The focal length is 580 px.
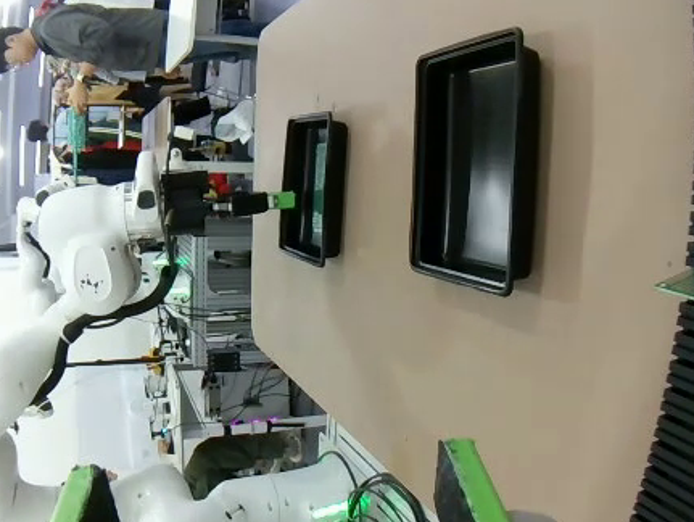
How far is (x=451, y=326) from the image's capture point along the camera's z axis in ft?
1.67

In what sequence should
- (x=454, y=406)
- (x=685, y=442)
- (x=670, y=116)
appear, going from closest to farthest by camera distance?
(x=685, y=442), (x=670, y=116), (x=454, y=406)

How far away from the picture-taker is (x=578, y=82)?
14.26 inches

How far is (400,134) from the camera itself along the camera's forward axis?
587 mm

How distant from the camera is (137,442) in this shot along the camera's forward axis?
2.39 meters

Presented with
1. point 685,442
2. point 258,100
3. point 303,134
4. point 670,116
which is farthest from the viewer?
point 258,100

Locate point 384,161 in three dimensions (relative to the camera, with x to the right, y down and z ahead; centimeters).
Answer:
(4.0, -10.6, 61.9)

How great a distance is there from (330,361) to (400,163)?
294 mm

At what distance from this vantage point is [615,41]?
1.080 ft

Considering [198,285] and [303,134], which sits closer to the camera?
[303,134]

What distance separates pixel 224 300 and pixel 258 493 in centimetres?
182.1

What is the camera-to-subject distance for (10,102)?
5285mm

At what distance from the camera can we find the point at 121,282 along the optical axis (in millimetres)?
721

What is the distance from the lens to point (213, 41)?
1.76m

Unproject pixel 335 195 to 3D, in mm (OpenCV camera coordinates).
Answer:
(-13, -80, 717)

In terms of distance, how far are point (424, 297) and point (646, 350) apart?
10.13 inches

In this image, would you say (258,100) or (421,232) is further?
(258,100)

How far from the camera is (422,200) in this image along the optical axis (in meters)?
0.50

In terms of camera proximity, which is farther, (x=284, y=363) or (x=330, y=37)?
(x=284, y=363)

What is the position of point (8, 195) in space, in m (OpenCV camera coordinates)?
(-3.452, -0.739, 5.294)

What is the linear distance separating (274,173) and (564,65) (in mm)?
643

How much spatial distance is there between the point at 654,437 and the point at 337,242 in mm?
499

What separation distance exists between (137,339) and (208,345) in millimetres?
550
